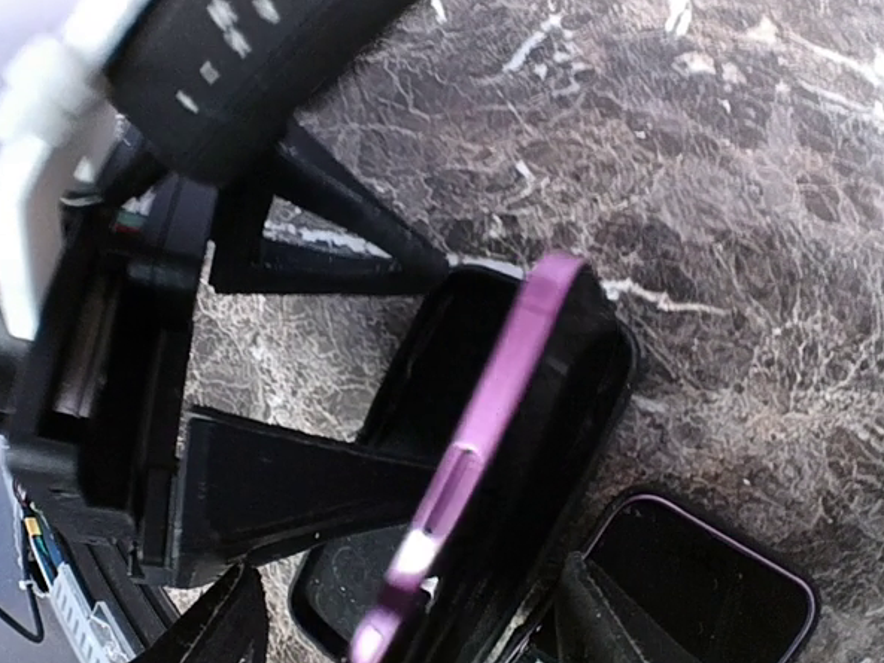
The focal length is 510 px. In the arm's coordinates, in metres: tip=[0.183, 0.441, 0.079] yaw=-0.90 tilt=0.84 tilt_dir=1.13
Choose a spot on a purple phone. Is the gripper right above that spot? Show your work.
Purple phone: at (522, 341)
Where the gripper would land: (413, 591)
Error right in the image ~ 0.026 m
Error up in the image ~ 0.047 m
Image right, in the arm's axes = (cos(yaw), sin(yaw)) = (cos(-0.90), sin(-0.90)) = (0.622, -0.783)
Image up, in the arm's axes = (-sin(yaw), cos(yaw)) = (0.783, 0.622)
Move = error right * image right + error up * image up = 0.026 * (0.622, -0.783) + 0.047 * (0.783, 0.622) = (0.053, 0.009) m
New position = tip + move = (0.183, 0.441) + (0.053, 0.009) = (0.236, 0.450) m
Length of the move = sqrt(0.053**2 + 0.009**2) = 0.054 m
Lined up (within 0.02 m)? 0.054 >= 0.02, so no
